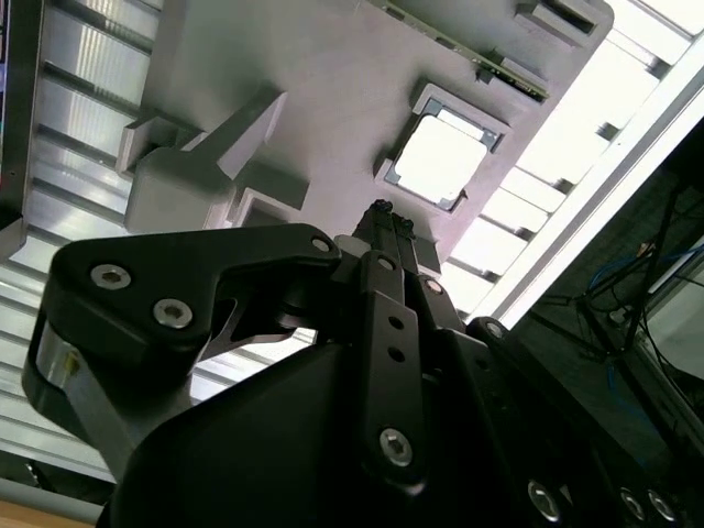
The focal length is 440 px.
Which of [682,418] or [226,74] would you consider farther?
[682,418]

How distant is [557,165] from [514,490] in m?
0.25

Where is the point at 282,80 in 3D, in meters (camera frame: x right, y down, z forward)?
(-0.039, -0.103, 0.247)

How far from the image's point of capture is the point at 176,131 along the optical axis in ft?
0.84

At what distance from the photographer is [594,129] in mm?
261

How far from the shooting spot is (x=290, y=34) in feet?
0.77

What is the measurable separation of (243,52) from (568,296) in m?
1.20

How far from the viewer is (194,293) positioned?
0.08 metres

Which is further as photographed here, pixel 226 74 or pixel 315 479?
pixel 226 74

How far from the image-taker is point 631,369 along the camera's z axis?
0.96 metres

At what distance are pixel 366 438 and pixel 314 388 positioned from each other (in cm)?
1.6

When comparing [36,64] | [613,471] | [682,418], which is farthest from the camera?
[682,418]

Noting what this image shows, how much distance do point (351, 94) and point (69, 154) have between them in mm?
189

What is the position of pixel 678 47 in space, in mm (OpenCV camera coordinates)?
(179, -117, 236)

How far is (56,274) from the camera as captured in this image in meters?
0.07

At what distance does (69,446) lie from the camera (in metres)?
0.44

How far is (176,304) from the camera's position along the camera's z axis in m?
0.07

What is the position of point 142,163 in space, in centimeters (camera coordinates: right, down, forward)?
(-6.3, -3.0, 13.2)

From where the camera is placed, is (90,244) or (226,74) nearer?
(90,244)

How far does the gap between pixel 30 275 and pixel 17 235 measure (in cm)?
5.6

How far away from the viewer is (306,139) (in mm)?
264

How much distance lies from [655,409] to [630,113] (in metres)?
0.86

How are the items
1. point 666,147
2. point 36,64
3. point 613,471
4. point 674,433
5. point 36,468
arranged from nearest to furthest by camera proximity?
point 613,471 → point 36,64 → point 666,147 → point 674,433 → point 36,468
